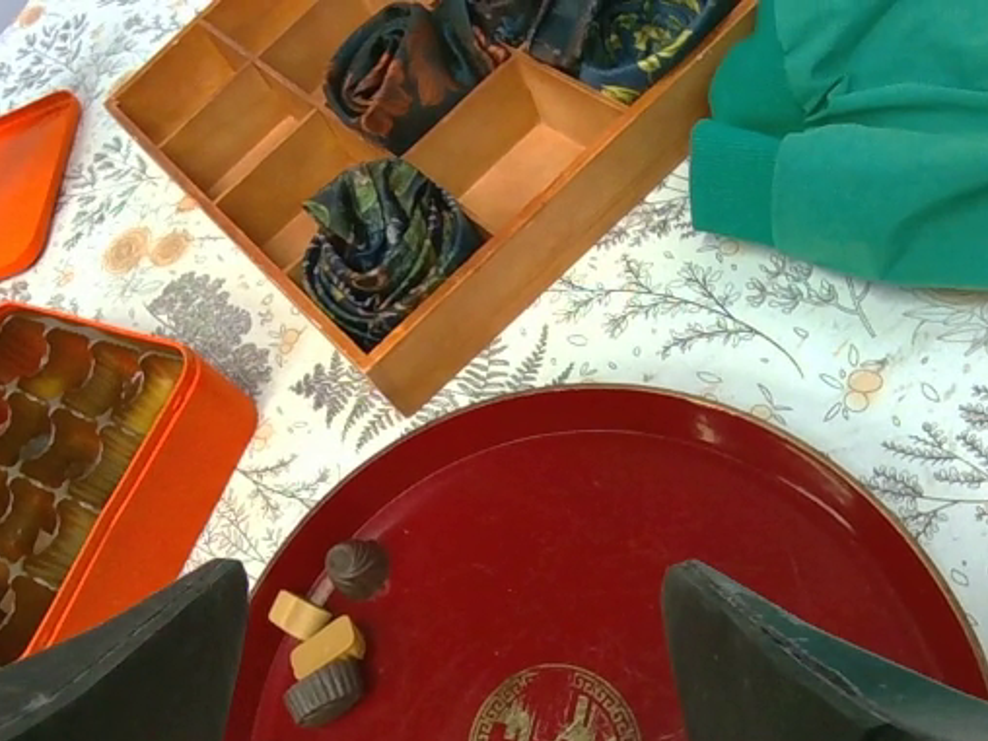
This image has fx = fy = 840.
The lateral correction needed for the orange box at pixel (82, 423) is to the left.
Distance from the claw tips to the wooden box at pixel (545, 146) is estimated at 370 mm.
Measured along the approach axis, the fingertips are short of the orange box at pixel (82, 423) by 230 mm.
